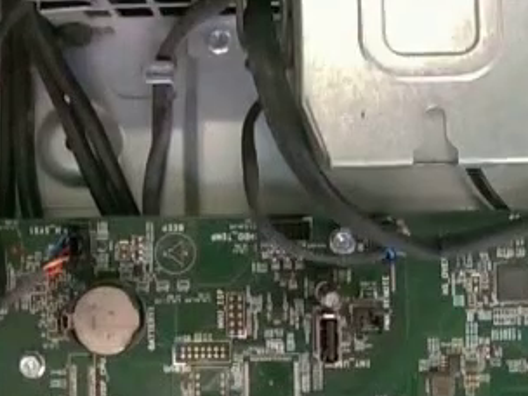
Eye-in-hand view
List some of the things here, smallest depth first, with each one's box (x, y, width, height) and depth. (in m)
- metal screw: [19, 353, 26, 27], 0.206 m
- metal screw: [328, 228, 30, 27], 0.207 m
- black cable: [241, 102, 145, 165], 0.208 m
- black cable: [465, 168, 46, 44], 0.213 m
- black cable: [28, 19, 111, 196], 0.218 m
- metal screw: [205, 28, 28, 28], 0.221 m
- black cable: [9, 36, 34, 183], 0.221 m

